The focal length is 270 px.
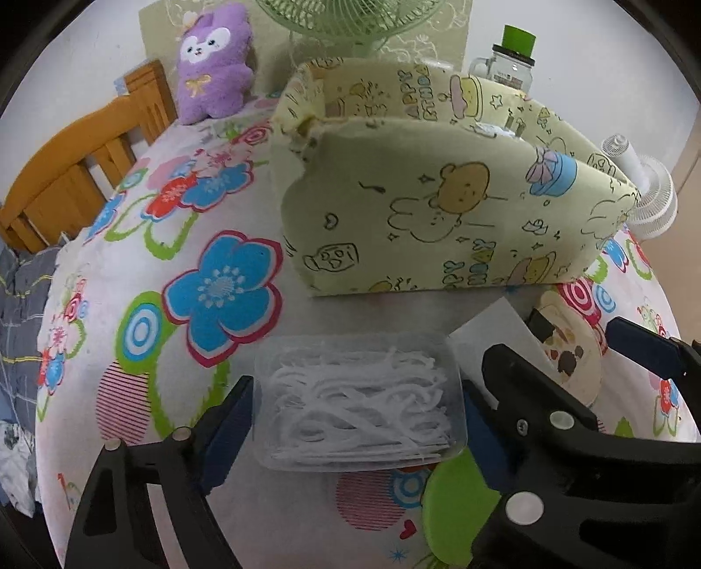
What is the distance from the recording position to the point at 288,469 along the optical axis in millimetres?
100

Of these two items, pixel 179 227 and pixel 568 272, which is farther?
pixel 179 227

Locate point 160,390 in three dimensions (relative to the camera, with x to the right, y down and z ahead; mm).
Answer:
(-113, 49, 122)

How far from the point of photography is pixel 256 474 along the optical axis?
106 mm

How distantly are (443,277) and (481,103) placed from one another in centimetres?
17.6

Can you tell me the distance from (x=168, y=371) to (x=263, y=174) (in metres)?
0.184

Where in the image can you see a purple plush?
(215, 65)

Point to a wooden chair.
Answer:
(74, 174)

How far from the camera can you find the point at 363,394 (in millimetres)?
113

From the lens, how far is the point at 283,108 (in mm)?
74

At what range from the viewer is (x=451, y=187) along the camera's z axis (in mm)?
82

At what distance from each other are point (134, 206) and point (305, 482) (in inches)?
12.00

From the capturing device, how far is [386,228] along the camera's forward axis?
0.331ft

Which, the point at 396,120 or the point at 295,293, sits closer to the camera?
the point at 396,120

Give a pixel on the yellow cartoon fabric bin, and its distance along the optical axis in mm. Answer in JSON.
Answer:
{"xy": [438, 218], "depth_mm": 97}

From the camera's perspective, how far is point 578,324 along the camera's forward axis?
0.138m

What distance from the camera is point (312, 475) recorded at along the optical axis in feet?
0.354

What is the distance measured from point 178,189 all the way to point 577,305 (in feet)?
1.231

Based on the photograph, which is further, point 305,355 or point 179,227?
point 179,227

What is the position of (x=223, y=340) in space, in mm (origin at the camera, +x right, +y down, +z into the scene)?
(-74, 20, 139)
